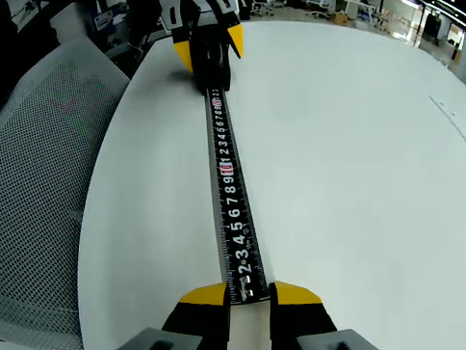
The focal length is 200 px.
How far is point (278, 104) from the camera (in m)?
0.226
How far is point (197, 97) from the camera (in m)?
0.240
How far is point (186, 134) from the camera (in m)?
0.205
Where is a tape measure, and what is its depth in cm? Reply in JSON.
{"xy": [246, 282], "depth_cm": 11.5}
